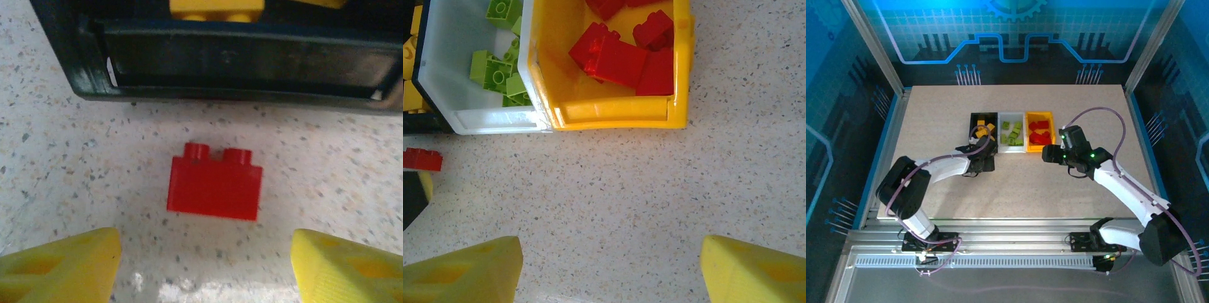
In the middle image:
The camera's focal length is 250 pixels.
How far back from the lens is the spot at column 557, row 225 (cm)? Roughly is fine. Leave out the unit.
25

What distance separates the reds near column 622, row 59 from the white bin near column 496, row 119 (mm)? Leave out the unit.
137

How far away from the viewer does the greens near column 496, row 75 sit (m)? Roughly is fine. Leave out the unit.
0.26

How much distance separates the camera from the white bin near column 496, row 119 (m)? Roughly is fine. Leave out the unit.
0.25

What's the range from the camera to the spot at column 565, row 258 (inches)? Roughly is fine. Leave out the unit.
10

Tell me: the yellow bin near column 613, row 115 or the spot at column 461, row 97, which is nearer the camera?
yellow bin near column 613, row 115

